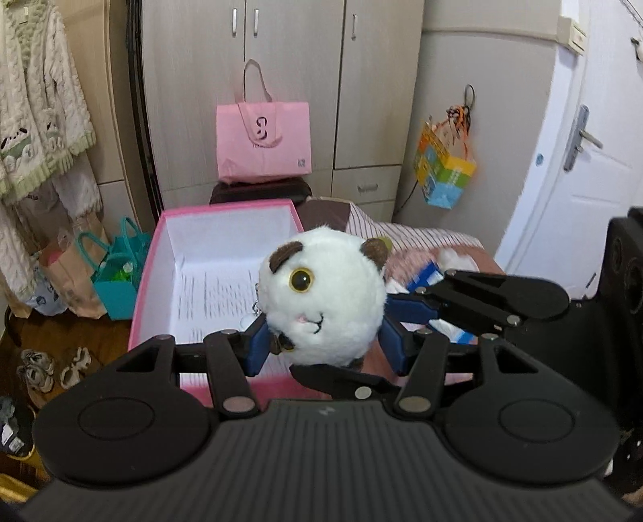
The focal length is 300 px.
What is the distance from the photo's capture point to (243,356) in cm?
9.7

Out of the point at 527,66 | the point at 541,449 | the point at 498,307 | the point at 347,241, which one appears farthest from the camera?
the point at 527,66

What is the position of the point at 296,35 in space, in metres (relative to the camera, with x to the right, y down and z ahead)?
(-0.096, -0.717, 0.815)

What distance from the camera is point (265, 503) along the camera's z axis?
3.4 cm

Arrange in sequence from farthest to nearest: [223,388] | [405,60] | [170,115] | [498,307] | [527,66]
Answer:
[405,60]
[170,115]
[527,66]
[498,307]
[223,388]

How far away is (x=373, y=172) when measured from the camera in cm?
126.4

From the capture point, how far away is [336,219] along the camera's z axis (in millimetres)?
661

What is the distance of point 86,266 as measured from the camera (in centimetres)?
80.9

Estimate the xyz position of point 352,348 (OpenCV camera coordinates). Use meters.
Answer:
(0.011, 0.041, 0.120)

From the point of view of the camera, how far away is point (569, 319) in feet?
0.39

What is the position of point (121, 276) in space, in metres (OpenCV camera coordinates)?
(-0.717, 0.098, 0.879)

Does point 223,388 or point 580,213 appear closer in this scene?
point 223,388

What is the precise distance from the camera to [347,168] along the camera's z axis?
1207mm

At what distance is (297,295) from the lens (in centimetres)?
11.8

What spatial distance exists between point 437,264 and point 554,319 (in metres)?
0.36

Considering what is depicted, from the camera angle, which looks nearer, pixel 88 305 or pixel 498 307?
pixel 498 307

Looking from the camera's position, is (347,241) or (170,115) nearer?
(347,241)

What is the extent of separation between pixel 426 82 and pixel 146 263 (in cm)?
118.6

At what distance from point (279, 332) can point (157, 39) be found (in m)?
1.02

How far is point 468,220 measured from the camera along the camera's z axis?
0.93m

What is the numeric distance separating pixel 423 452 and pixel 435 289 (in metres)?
0.15

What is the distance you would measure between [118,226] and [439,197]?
128.4 centimetres

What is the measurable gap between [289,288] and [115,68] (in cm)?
119.7
